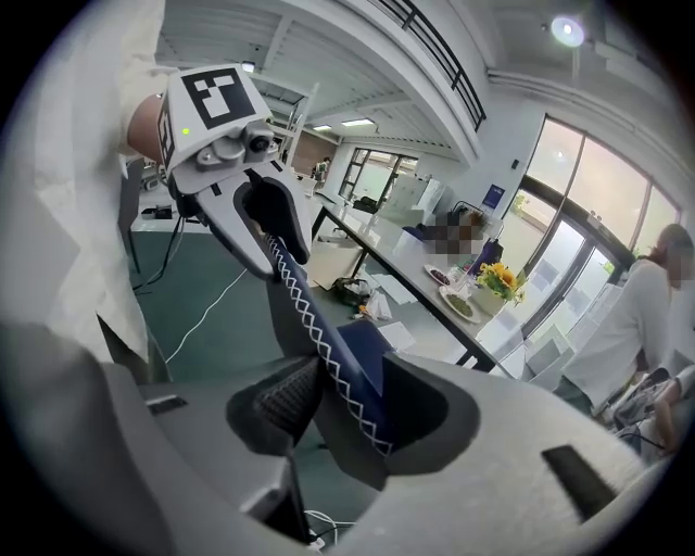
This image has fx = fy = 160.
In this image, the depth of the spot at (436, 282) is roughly 51 cm.
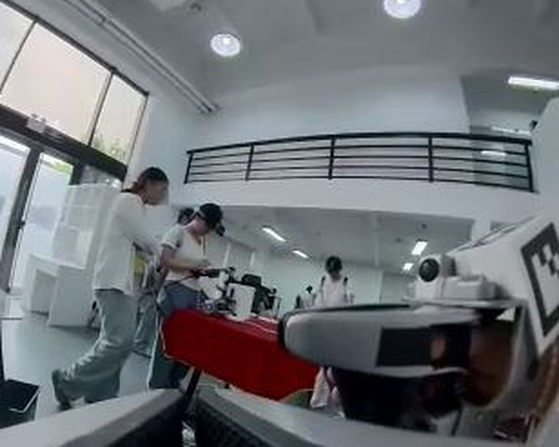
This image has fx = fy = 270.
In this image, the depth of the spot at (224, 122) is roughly 575 cm.
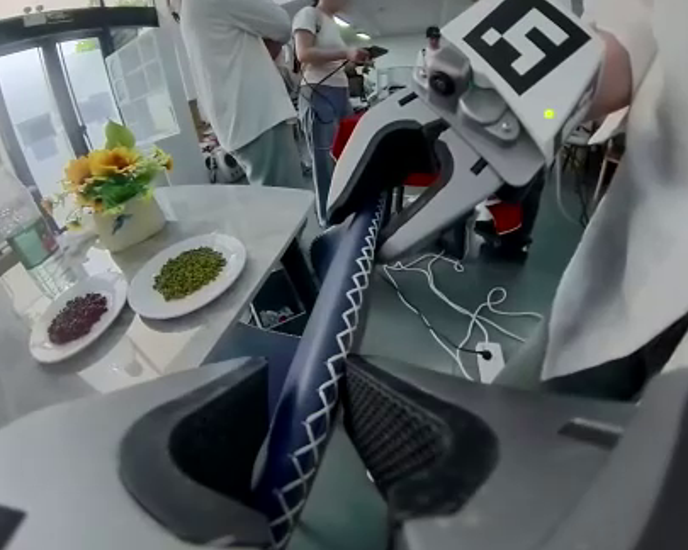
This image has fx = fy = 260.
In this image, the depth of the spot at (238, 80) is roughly 63 cm.
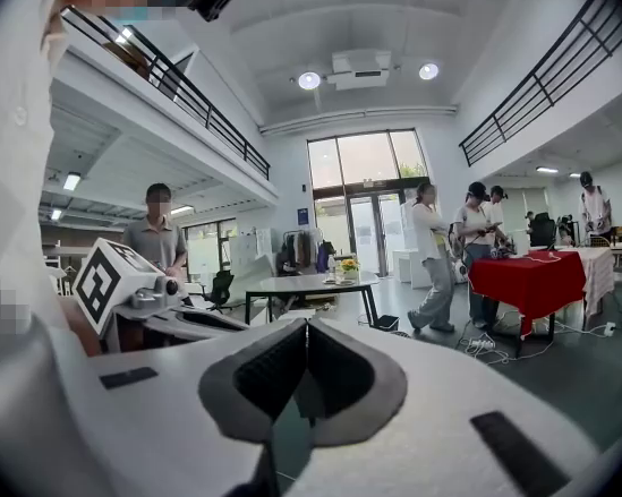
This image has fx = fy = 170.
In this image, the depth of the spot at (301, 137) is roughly 467 cm.
